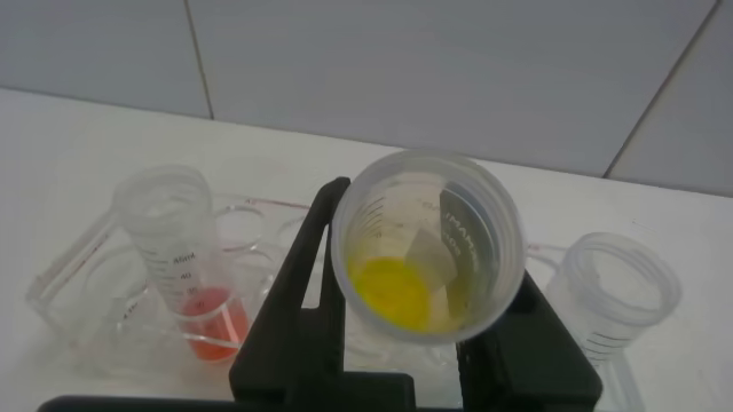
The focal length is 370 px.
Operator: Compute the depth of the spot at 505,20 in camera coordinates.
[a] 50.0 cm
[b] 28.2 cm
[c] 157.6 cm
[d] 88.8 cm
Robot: b
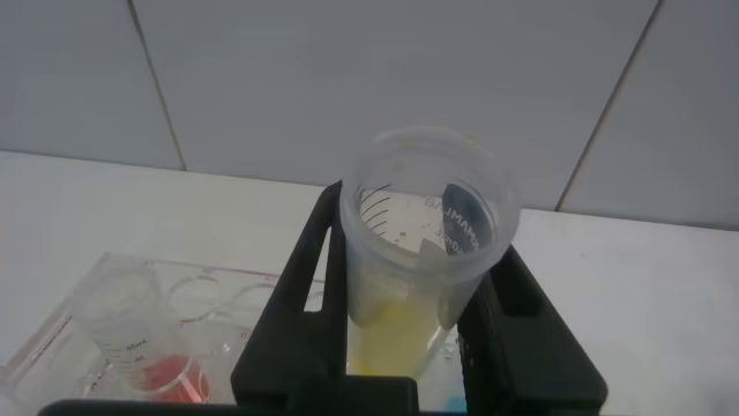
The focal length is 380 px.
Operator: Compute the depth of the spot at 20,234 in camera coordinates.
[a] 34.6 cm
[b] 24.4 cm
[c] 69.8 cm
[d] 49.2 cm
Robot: a
